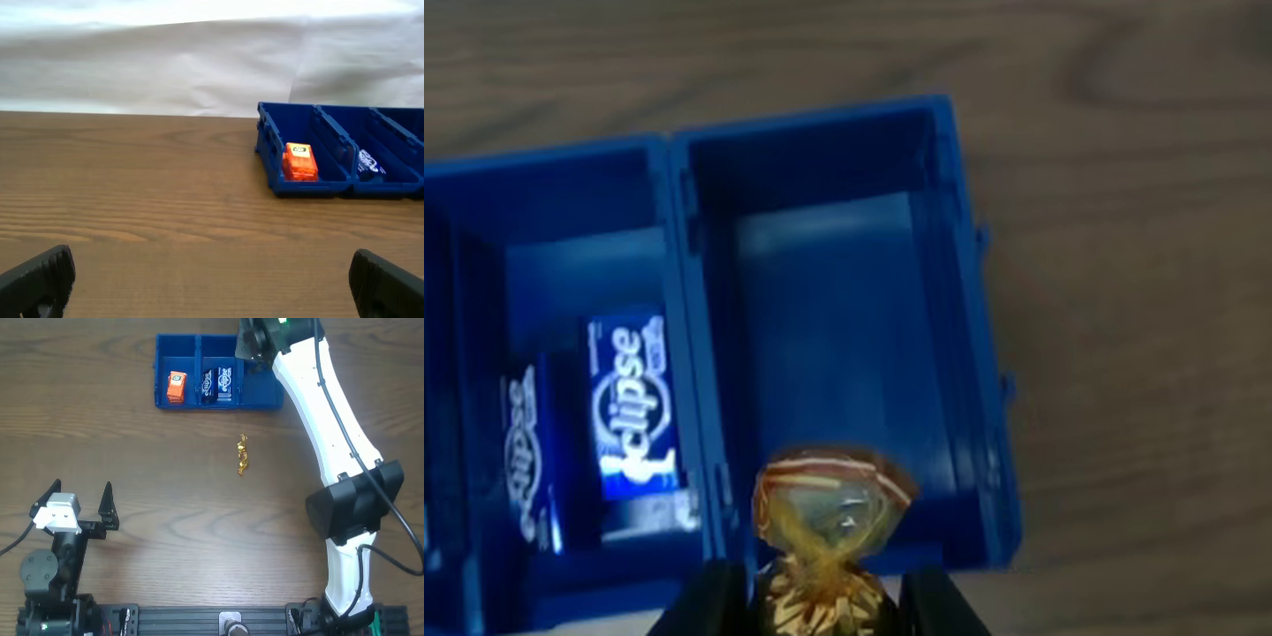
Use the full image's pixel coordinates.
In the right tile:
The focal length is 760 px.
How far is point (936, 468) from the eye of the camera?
0.32 metres

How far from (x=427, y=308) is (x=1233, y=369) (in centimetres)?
33.0

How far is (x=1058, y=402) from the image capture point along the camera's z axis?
333mm

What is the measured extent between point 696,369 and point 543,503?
0.300ft

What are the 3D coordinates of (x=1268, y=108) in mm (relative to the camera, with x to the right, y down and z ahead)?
(201, -100, 361)

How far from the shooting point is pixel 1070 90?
361 millimetres

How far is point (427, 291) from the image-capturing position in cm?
26.5

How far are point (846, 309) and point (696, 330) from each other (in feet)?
0.32

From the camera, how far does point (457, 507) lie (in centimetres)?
26.7

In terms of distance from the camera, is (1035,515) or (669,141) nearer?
(669,141)

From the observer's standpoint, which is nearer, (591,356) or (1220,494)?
(591,356)

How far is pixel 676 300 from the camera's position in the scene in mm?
253

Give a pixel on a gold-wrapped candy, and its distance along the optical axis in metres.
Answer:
(820, 545), 0.086 metres

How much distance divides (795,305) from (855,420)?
5.7 centimetres

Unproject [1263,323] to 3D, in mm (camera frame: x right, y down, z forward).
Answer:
(189, 3, 342)

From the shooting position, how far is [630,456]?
0.968 ft

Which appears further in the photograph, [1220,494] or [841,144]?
[1220,494]

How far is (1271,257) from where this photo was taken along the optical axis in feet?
1.14
